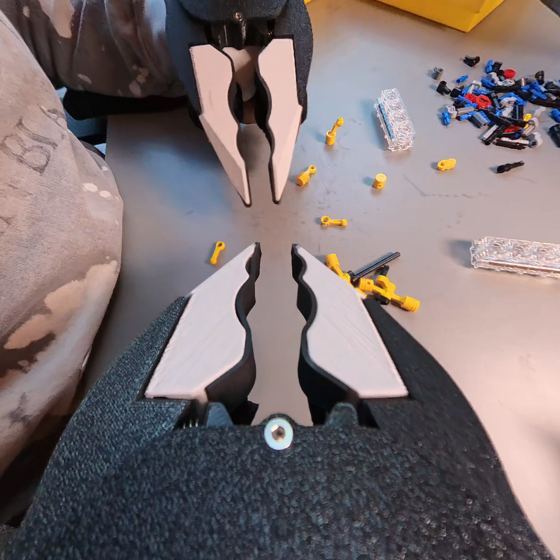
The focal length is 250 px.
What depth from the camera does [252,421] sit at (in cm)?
17.3

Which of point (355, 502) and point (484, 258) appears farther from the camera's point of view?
point (484, 258)

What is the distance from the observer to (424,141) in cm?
25.3

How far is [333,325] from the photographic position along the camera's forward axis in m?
0.084

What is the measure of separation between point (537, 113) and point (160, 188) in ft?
1.271

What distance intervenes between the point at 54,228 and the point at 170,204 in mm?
95

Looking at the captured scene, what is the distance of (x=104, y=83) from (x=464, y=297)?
1.364 ft

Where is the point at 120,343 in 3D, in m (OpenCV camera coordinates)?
(-0.127, 0.051, 0.198)

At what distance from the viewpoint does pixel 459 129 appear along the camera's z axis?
0.256m

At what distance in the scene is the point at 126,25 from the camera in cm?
22.4

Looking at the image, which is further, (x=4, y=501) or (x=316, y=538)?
(x=4, y=501)

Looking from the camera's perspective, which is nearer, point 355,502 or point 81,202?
point 355,502

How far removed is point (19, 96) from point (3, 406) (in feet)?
0.678

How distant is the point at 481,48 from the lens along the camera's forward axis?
0.298m

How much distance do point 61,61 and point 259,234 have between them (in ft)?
0.950

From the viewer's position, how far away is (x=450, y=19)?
307 millimetres

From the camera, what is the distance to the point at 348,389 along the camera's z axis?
65mm

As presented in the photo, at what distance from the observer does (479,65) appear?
11.36 inches

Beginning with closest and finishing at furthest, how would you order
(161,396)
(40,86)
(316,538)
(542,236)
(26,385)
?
(316,538), (161,396), (26,385), (40,86), (542,236)

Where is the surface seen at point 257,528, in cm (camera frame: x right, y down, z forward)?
(-0.4, 4.0, 4.1)

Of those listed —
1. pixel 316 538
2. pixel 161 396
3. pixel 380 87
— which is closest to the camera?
pixel 316 538

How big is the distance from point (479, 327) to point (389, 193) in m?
0.134

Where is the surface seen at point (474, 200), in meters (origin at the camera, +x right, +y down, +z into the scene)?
(0.177, -0.072, 0.225)
